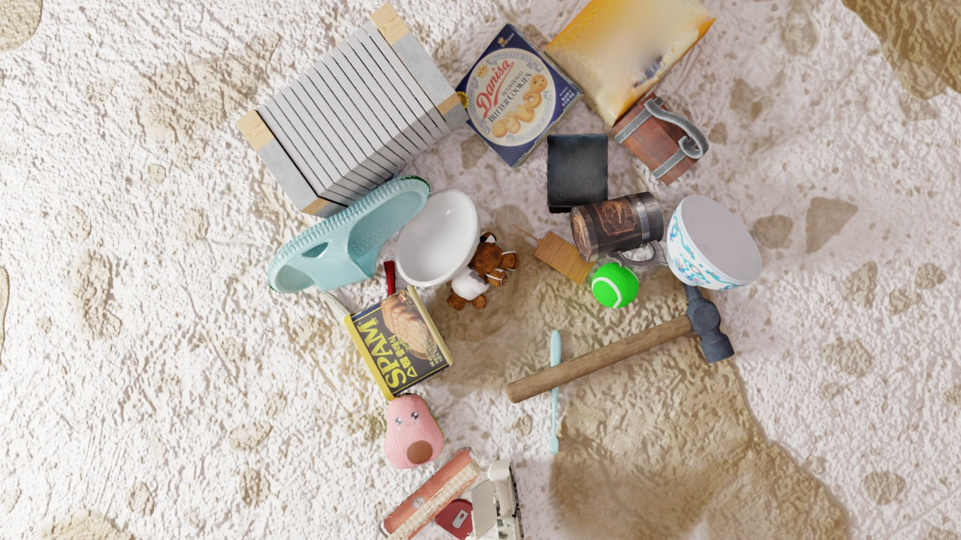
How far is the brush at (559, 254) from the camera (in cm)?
100.7
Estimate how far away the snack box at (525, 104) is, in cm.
97.5
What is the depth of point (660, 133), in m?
0.908
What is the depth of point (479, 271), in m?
0.965
